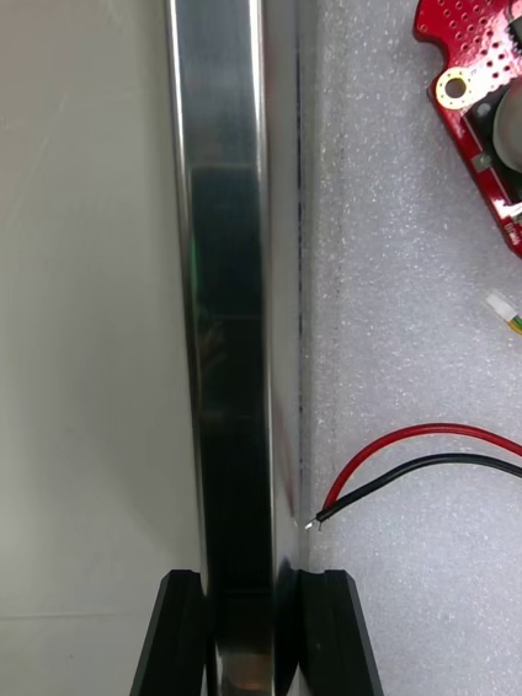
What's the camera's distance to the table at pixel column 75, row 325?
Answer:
roughly 9.8 centimeters
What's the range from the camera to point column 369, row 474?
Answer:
roughly 10.4 centimeters
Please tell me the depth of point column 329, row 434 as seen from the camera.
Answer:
roughly 10.2 centimeters
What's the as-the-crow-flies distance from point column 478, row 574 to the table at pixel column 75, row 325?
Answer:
roughly 10.5 centimeters
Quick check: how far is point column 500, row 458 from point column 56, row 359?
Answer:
roughly 9.5 centimeters
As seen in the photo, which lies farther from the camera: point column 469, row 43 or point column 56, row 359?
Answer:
point column 56, row 359
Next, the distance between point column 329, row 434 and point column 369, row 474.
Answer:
roughly 1.3 centimeters
